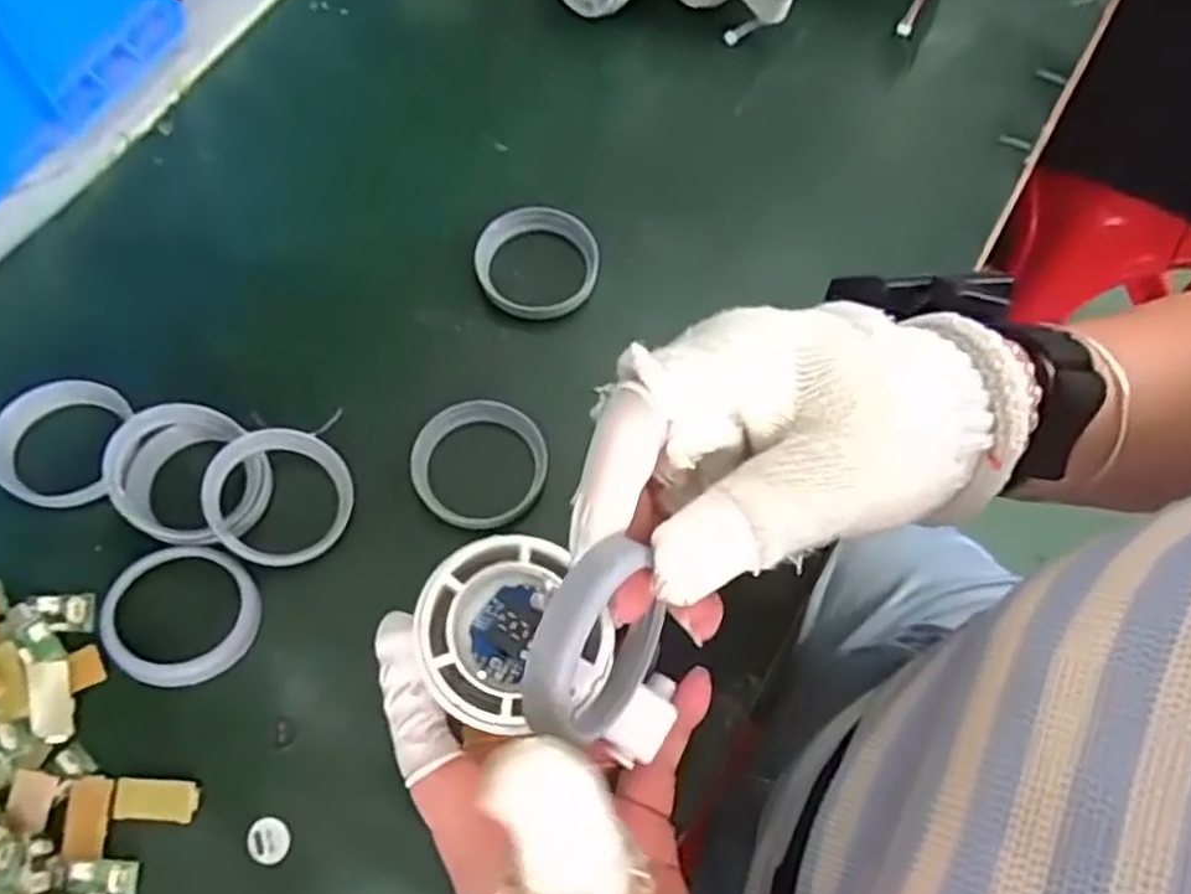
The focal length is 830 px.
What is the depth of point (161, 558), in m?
0.335
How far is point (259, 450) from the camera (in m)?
0.357
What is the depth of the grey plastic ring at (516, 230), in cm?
40.7
